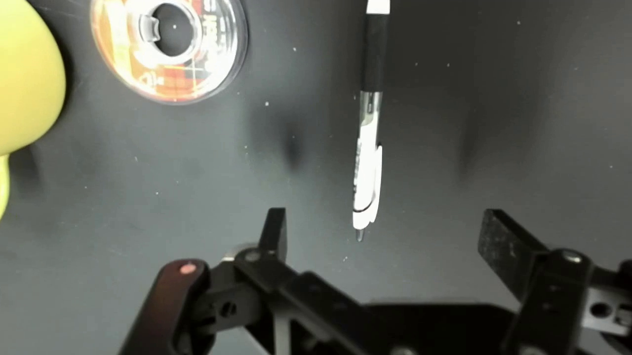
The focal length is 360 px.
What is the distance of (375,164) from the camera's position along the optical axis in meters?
0.20

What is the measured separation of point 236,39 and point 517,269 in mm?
149

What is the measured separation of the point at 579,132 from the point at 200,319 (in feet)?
0.69

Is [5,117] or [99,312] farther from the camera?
[99,312]

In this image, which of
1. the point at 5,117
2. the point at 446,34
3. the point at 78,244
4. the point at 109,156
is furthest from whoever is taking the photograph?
the point at 78,244

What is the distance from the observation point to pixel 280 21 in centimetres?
17.4

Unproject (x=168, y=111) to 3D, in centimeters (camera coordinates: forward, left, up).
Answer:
(18.9, 7.8, 3.6)

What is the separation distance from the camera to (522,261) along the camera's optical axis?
0.13m

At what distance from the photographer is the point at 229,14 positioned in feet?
0.53

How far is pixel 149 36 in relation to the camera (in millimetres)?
168

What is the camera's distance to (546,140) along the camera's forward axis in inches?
7.77

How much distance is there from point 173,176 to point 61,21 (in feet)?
0.29

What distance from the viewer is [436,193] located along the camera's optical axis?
20.8cm

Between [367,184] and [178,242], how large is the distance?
11.8cm

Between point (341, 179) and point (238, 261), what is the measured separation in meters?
0.10

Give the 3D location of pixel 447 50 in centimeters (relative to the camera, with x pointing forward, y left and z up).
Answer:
(17.9, -6.4, 6.4)

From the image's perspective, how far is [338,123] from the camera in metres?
0.19

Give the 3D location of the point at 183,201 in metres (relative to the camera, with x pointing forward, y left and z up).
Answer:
(0.208, 0.077, -0.013)

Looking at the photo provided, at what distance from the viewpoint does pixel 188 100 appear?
6.79 inches

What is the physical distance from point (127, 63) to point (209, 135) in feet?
0.17

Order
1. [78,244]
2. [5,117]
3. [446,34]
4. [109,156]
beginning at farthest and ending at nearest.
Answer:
[78,244], [109,156], [446,34], [5,117]

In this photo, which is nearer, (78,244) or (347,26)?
(347,26)

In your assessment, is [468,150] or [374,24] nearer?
[374,24]
